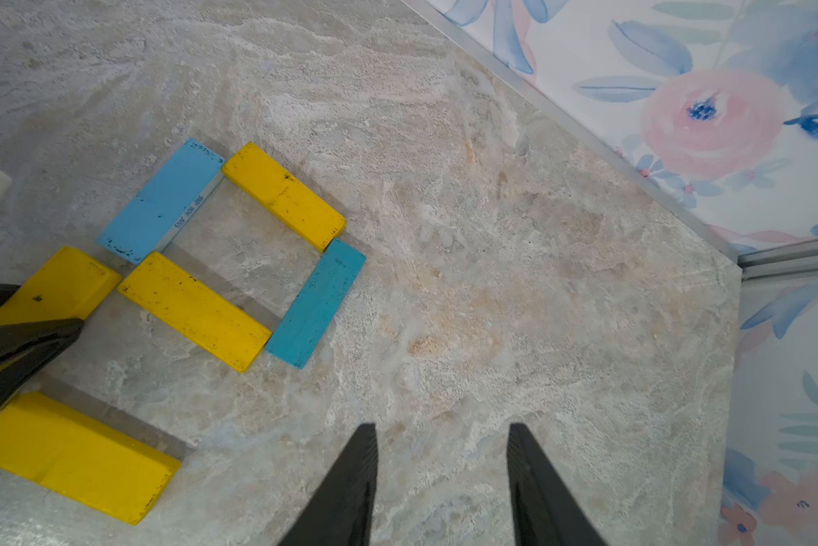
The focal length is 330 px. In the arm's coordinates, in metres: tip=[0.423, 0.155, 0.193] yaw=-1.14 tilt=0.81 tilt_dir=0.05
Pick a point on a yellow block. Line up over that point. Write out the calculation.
Yellow block: pixel (59, 449)
Spot straight below the gripper: (365, 386)
Error right in the image ≈ -0.167 m
Error up in the image ≈ -0.027 m
Image right, in the arm's axes = (cos(yaw), sin(yaw)) = (cos(-1.14), sin(-1.14)) = (0.418, -0.909)
Image up, in the arm's axes = (-sin(yaw), cos(yaw)) = (0.909, 0.418)
Move = error right * image right + error up * image up = -0.167 * (0.418, -0.909) + (-0.027) * (0.909, 0.418) = (-0.094, 0.141) m
Target = tip + move = (0.423, 0.155) + (-0.094, 0.141) = (0.329, 0.296) m
Distance to move = sqrt((-0.094)^2 + 0.141^2) = 0.169 m
Lined up before the move (within 0.02 m)? 0.169 >= 0.02, so no
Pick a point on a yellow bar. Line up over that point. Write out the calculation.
Yellow bar: pixel (160, 287)
Spot straight below the gripper: (365, 386)
Error right in the image ≈ -0.136 m
Error up in the image ≈ 0.061 m
Image right, in the arm's axes = (cos(yaw), sin(yaw)) = (cos(-1.14), sin(-1.14)) = (0.418, -0.909)
Image up, in the arm's axes = (-sin(yaw), cos(yaw)) = (0.909, 0.418)
Move = error right * image right + error up * image up = -0.136 * (0.418, -0.909) + 0.061 * (0.909, 0.418) = (-0.001, 0.149) m
Target = tip + move = (0.423, 0.155) + (-0.001, 0.149) = (0.422, 0.304) m
Distance to move = sqrt((-0.001)^2 + 0.149^2) = 0.149 m
Lined up before the move (within 0.02 m)? 0.149 >= 0.02, so no
